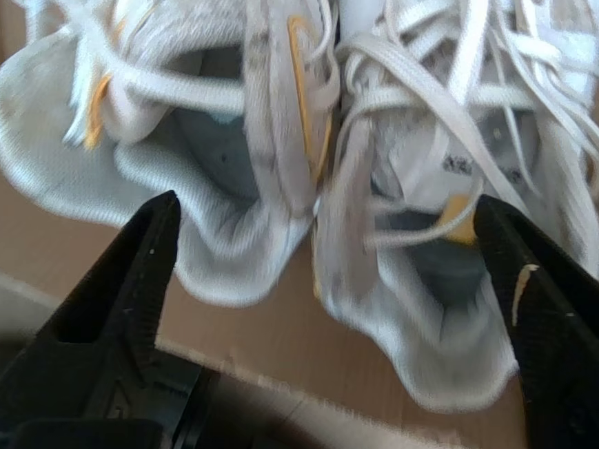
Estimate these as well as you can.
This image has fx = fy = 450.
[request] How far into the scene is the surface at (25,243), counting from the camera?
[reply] Estimated at 19.0 centimeters.
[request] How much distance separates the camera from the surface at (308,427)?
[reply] Somewhere near 40.6 centimeters.
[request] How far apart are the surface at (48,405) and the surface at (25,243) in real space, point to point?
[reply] About 15.4 centimeters apart.
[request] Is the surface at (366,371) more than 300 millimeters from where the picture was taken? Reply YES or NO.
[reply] NO
